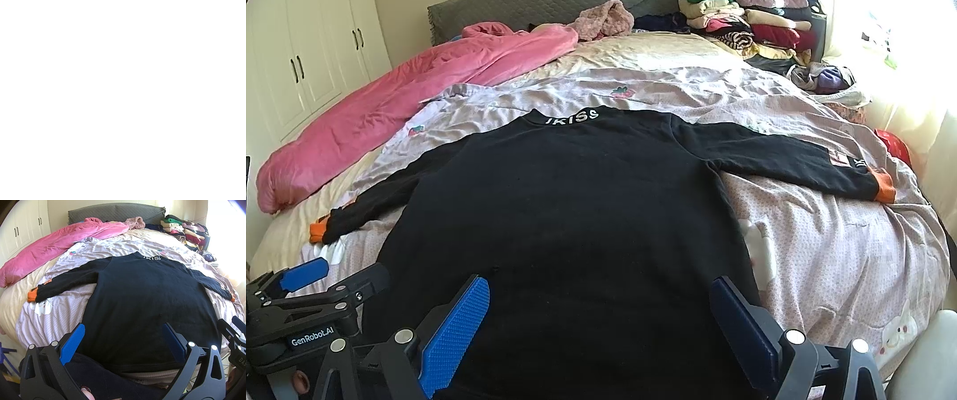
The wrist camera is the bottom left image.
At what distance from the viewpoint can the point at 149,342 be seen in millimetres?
180

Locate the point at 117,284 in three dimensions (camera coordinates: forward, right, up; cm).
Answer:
(28.0, -1.6, 4.2)

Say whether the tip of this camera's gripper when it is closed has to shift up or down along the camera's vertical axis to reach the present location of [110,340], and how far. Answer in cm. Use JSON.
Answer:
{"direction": "down", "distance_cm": 5.4}

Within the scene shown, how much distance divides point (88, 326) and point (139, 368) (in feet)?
0.478

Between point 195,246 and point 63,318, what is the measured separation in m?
2.122

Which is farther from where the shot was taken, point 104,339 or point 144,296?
point 144,296

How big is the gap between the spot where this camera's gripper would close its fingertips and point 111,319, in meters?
0.087

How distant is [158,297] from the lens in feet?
0.825

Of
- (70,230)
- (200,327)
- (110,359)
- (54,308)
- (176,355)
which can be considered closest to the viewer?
(176,355)

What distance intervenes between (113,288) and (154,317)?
13.5 cm

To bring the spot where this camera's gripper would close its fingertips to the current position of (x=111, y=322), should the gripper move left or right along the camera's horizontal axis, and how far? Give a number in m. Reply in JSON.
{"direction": "left", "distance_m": 0.026}

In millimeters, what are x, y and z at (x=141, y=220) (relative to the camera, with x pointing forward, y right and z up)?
(1268, 336, 1418)

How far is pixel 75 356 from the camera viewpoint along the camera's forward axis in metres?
0.154

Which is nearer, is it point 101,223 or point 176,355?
point 176,355

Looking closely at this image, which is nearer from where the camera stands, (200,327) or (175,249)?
(200,327)

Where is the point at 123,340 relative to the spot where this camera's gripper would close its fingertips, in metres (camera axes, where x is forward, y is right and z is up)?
(0.056, 0.003, -0.054)

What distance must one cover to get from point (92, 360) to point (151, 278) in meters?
0.297

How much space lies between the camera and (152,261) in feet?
1.281

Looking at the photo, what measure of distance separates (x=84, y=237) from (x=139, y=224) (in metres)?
1.184

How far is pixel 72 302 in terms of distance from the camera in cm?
24.1

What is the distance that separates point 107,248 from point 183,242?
1.560 m

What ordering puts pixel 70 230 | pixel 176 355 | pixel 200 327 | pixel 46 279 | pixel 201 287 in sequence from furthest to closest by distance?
1. pixel 70 230
2. pixel 46 279
3. pixel 201 287
4. pixel 200 327
5. pixel 176 355

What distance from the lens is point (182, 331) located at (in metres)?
0.190

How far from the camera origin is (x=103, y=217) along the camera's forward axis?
1.423m

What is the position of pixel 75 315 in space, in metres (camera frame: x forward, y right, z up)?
(0.218, -0.120, -0.045)

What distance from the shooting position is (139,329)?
0.200 m

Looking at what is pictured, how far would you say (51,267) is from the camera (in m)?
0.419
